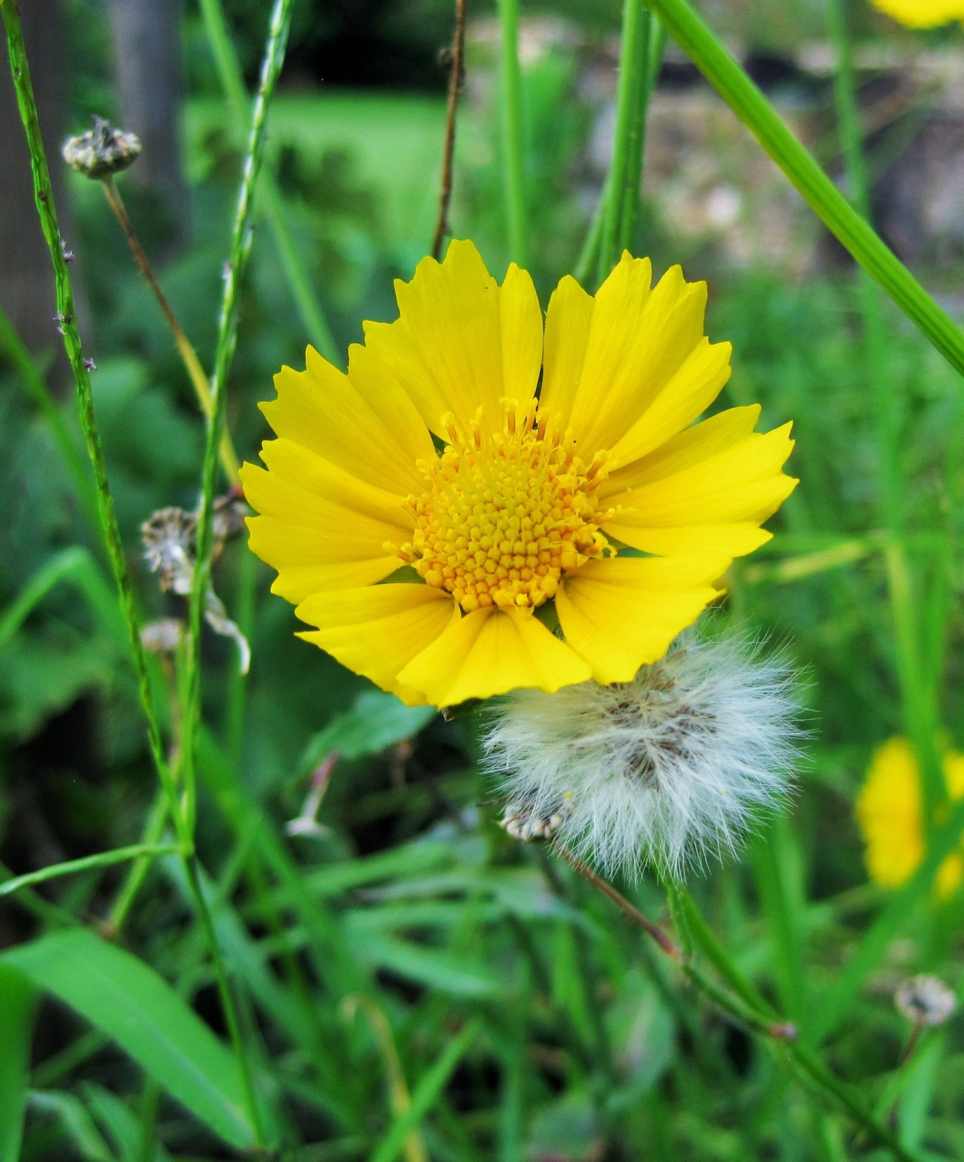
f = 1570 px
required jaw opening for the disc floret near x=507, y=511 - 1.8 cm
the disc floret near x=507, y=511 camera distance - 14.6 cm
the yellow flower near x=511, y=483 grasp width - 4.9 cm
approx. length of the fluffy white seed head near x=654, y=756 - 2.5 cm
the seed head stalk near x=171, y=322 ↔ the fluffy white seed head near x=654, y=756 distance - 6.2 cm
